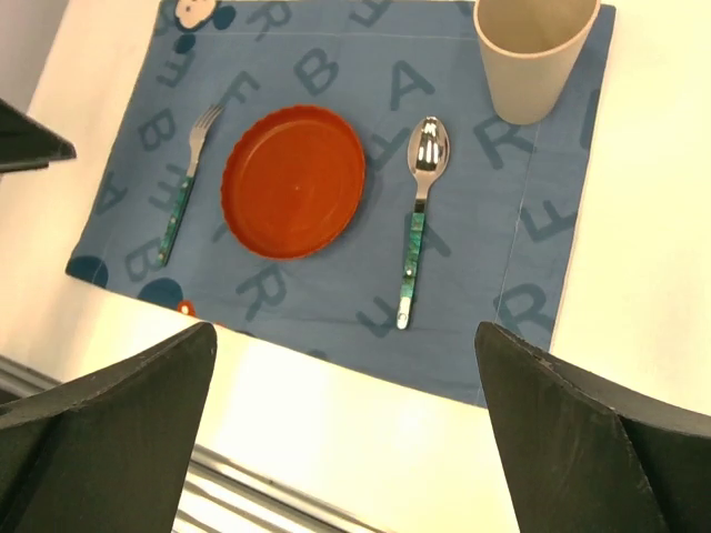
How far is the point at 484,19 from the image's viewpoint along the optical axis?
34.1 centimetres

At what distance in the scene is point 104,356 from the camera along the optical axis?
0.53m

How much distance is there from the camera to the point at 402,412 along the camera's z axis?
16.26 inches

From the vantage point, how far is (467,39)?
0.46m

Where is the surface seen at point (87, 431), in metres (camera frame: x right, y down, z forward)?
(-0.048, 0.029, 0.077)

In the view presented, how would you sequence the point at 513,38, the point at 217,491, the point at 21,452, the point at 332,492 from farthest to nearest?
the point at 217,491 → the point at 332,492 → the point at 513,38 → the point at 21,452

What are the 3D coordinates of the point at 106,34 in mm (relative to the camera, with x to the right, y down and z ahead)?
(-371, -350, 639)

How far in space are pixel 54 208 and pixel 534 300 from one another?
0.63 m

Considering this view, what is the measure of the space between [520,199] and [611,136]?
0.10m

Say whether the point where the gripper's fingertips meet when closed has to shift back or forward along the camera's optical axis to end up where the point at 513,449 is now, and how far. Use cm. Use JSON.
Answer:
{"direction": "back", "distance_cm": 3.3}

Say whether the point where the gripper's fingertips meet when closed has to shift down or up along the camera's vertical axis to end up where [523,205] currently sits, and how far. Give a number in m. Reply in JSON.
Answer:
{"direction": "up", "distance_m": 0.081}

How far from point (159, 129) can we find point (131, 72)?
0.383 ft

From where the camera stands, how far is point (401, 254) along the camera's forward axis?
0.44 m

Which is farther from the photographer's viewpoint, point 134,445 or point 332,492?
point 332,492

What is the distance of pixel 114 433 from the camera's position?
0.09 m

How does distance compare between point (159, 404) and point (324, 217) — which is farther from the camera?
point (324, 217)

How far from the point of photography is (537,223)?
40.6 centimetres

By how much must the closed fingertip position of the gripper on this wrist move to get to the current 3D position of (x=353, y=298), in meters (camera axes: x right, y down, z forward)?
(0.002, 0.008, 0.296)

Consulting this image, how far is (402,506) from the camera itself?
1.305ft

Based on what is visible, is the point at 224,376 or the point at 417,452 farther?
the point at 224,376

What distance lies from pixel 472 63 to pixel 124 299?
1.598 ft

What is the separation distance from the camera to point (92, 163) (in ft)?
1.95

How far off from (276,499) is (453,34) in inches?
20.53

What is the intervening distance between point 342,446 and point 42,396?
372 millimetres

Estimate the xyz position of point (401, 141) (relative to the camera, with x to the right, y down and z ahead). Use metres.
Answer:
(0.049, -0.137, 0.461)

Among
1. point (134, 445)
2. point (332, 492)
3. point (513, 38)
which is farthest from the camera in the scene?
point (332, 492)

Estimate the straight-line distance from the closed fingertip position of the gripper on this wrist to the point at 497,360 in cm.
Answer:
5.0
